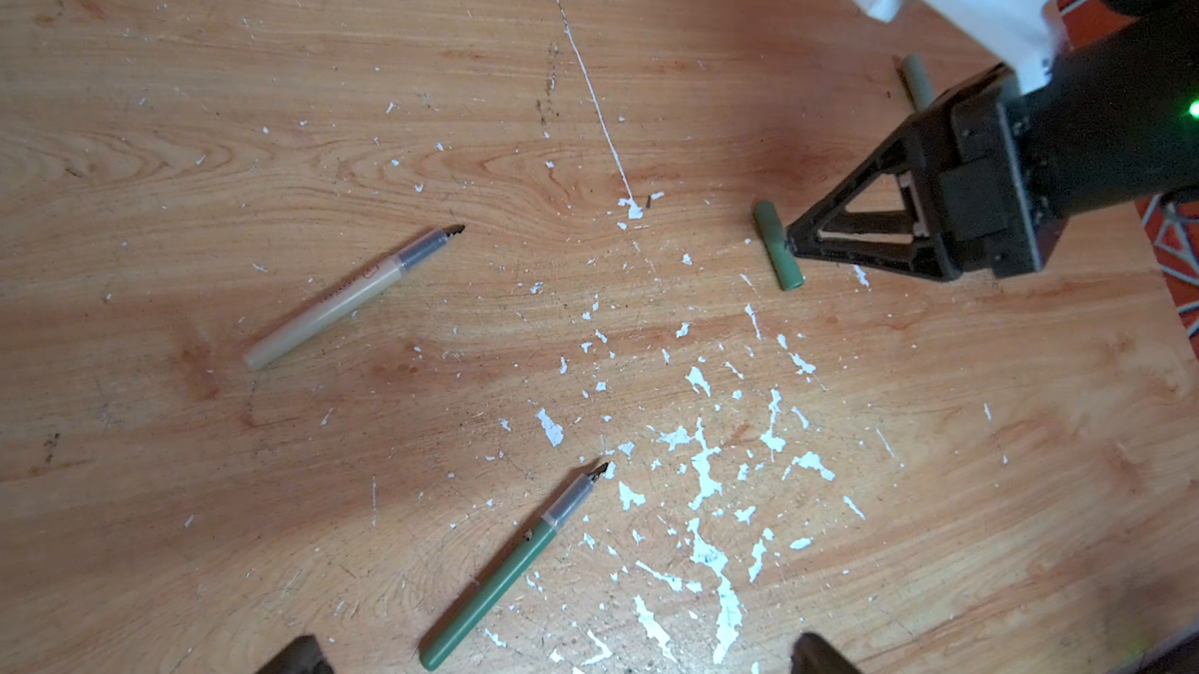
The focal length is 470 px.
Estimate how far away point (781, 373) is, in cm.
30.2
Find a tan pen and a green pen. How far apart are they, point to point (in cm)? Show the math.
Tan pen: pixel (384, 274), depth ≈ 23.4 cm
Green pen: pixel (563, 508), depth ≈ 23.8 cm
Difference in the image plane ≈ 14.1 cm
Depth difference = 23.8 − 23.4 = 0.4 cm
Distance = √(difference in the image plane² + depth difference²) = √(14.1² + 0.4²) = 14.1 cm
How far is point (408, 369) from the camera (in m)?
0.238
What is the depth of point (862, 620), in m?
0.283
